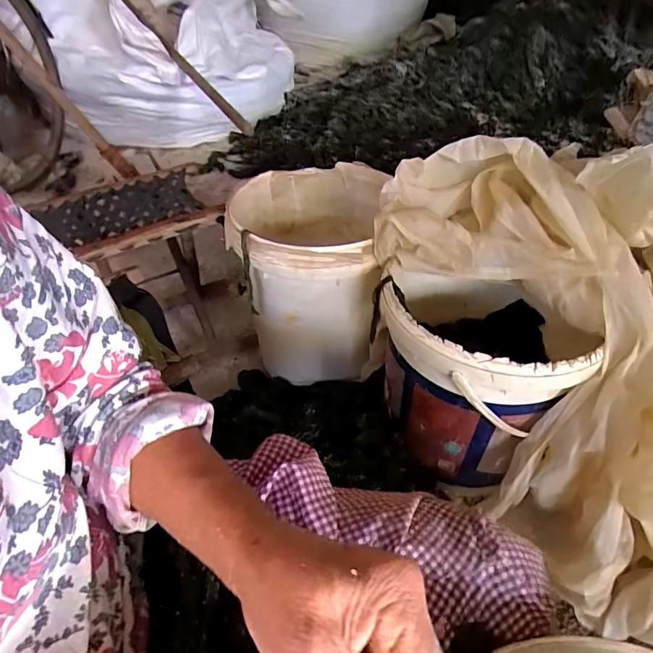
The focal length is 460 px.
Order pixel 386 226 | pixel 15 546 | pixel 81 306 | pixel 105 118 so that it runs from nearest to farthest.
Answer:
pixel 15 546, pixel 81 306, pixel 386 226, pixel 105 118

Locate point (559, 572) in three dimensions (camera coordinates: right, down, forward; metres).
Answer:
(0.289, 0.305, 0.568)

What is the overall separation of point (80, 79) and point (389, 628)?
61.61 inches

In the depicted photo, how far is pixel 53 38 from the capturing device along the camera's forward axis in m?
1.237

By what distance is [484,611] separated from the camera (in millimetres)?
320

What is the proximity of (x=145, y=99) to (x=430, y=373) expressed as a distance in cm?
123.5

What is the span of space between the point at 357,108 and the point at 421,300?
86.2 cm

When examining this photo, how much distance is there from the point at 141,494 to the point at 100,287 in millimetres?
133

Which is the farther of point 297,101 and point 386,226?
point 297,101

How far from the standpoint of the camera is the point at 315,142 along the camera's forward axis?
57.20 inches

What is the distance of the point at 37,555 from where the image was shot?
0.215 meters

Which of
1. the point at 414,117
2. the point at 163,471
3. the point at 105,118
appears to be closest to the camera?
the point at 163,471

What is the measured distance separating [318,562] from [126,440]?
13.0cm

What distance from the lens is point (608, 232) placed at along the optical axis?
58.1 centimetres

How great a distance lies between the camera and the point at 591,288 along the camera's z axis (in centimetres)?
56.8

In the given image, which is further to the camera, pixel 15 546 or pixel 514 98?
pixel 514 98

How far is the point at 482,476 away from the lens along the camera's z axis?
697 millimetres

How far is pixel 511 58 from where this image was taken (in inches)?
81.70

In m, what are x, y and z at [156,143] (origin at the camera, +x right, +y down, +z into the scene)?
(-0.527, -0.568, 1.423)

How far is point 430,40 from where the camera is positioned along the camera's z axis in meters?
2.302

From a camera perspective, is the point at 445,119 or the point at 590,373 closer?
the point at 590,373

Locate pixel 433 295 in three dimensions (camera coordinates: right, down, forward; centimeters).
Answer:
(19.0, -5.6, 81.4)

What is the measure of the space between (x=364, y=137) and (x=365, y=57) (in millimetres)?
836
